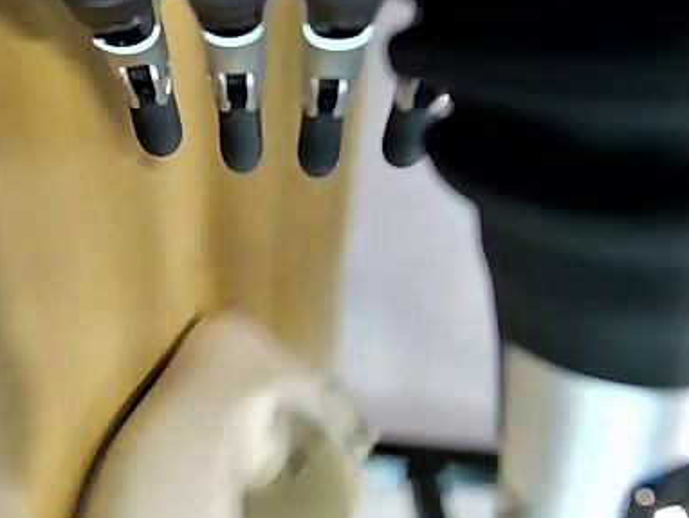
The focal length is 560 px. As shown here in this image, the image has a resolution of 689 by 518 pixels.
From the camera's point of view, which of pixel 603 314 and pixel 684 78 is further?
pixel 603 314

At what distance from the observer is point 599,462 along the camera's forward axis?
0.252 feet

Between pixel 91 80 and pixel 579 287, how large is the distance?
0.11 meters

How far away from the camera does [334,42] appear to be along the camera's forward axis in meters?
0.12

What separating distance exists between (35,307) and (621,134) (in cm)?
12.8

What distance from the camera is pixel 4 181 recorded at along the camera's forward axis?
101 millimetres

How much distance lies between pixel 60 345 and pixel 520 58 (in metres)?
0.13

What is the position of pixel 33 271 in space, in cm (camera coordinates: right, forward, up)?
(-6.9, 12.3, -0.3)

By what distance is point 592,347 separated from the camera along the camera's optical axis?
0.210 ft

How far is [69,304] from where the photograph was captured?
145 mm

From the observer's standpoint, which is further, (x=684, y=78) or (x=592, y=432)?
(x=592, y=432)

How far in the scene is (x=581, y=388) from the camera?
7.0 cm

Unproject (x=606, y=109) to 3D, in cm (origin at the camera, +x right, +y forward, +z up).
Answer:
(2.0, 4.3, 1.1)

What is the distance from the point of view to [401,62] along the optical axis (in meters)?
0.07

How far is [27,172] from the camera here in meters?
0.11

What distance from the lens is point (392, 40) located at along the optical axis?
0.240 feet

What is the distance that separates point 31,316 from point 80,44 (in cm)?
6.2

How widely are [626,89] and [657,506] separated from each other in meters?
0.07

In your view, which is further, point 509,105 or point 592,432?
point 592,432

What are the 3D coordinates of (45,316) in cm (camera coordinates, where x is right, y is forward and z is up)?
(-7.2, 13.4, -1.4)
